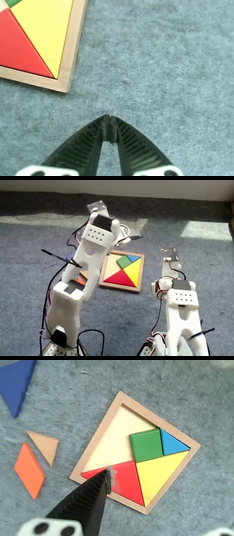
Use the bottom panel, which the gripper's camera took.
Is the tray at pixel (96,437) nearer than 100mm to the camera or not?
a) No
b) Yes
a
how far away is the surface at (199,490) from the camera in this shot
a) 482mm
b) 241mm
b
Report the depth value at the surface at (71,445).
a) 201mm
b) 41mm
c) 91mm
a
